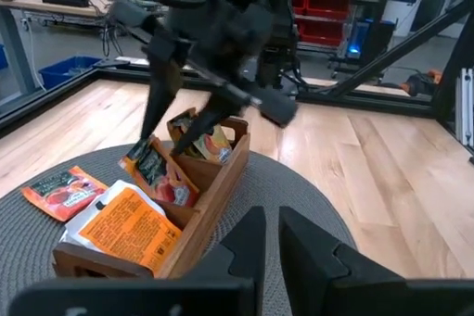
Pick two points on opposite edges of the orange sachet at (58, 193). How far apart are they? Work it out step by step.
True size ≈ 6.4 cm
Endpoints: (40, 208), (85, 173)
Size in pixels = √((85 − 40)² + (208 − 173)²) = 57 px
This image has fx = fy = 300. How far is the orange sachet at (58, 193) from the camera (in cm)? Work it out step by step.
Distance = focal length × true size ÷ size in pixels = 300 × 6.4 ÷ 57 = 33.7 cm
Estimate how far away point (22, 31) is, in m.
2.312
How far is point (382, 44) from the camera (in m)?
3.375
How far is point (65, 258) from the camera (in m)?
0.192
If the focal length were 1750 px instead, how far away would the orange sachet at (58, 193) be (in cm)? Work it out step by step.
Distance = focal length × true size ÷ size in pixels = 1750 × 6.4 ÷ 57 = 196.5 cm
